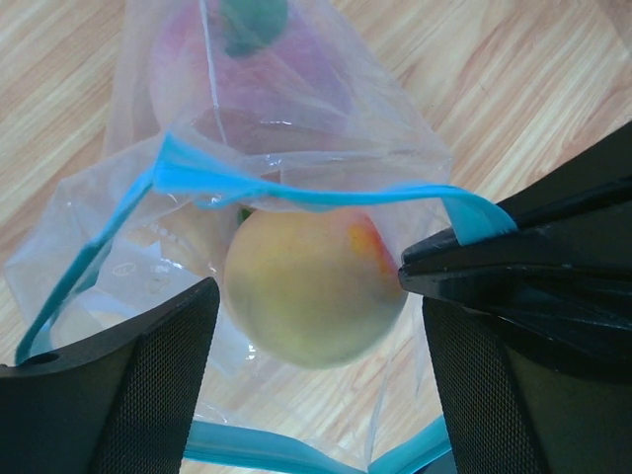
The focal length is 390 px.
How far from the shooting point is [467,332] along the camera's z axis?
10.6cm

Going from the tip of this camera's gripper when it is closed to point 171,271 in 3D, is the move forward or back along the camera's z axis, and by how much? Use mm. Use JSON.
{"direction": "forward", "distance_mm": 47}

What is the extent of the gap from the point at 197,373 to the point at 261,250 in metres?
0.05

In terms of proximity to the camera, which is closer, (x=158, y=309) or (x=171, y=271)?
(x=158, y=309)

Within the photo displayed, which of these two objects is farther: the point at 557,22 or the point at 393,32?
the point at 557,22

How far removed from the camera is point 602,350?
0.09 metres

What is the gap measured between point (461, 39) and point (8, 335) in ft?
0.94

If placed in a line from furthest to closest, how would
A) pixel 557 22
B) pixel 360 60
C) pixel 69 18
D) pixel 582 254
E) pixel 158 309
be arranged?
pixel 557 22 → pixel 360 60 → pixel 69 18 → pixel 158 309 → pixel 582 254

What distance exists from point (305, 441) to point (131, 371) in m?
0.18

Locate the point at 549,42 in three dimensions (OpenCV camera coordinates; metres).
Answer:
(0.146, -0.127, 0.245)

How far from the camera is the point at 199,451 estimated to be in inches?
4.98

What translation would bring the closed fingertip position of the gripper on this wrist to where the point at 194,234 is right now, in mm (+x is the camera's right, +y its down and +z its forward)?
(-65, -23, 48)

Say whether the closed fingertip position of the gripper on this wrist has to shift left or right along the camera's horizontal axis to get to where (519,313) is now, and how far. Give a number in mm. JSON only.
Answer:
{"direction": "right", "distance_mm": 49}

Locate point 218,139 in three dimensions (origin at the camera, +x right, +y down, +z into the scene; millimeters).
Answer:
(-52, -50, 194)

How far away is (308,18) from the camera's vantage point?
0.20 m

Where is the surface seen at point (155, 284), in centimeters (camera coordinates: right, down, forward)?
(-8.5, 2.3, 19.5)

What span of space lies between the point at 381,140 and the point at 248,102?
77 millimetres

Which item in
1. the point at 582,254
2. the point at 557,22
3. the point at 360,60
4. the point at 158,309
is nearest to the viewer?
the point at 582,254

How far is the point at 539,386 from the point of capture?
0.07 metres

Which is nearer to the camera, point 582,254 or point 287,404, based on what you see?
point 582,254

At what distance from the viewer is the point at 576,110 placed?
0.850ft

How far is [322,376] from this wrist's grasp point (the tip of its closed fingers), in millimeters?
101

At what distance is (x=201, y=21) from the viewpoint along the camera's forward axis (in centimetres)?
18.4

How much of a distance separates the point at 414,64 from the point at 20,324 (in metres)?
0.24

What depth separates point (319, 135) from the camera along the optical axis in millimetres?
210

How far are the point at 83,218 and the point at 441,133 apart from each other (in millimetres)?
199

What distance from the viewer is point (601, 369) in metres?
0.07
